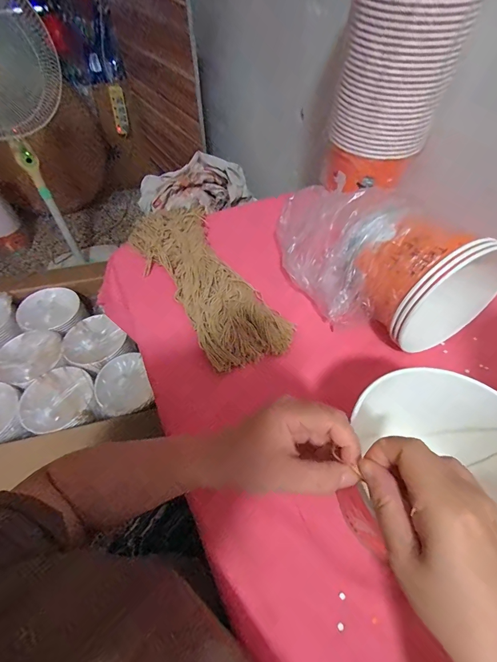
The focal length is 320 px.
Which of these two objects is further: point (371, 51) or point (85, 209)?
point (85, 209)

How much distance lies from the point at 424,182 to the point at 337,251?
0.209 meters

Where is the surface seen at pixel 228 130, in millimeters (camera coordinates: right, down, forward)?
(-93, -919, 1464)

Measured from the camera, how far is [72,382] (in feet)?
2.597

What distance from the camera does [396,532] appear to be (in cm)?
18.4

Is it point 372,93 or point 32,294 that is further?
point 32,294

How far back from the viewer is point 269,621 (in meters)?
0.298

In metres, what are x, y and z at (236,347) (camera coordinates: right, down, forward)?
(-0.017, 0.023, 0.444)

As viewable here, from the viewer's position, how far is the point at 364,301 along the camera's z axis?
1.420ft

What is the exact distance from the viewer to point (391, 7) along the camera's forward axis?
44.6 centimetres

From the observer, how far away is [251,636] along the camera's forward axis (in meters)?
0.293

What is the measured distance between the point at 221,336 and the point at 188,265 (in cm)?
15.6

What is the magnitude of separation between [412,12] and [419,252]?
357 millimetres

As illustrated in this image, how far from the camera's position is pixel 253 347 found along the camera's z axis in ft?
1.480

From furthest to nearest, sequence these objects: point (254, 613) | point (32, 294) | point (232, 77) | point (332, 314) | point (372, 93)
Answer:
1. point (232, 77)
2. point (32, 294)
3. point (372, 93)
4. point (332, 314)
5. point (254, 613)

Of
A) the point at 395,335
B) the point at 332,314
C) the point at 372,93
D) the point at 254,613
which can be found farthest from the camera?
the point at 372,93

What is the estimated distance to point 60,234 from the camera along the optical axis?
2.101m

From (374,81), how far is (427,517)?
600 mm

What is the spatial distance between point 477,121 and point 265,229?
0.415 metres

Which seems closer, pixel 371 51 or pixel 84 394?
pixel 371 51

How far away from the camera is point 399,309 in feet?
1.287

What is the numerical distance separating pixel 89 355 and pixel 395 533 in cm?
85.0

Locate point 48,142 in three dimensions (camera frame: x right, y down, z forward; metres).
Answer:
(-0.925, -0.872, 1.478)
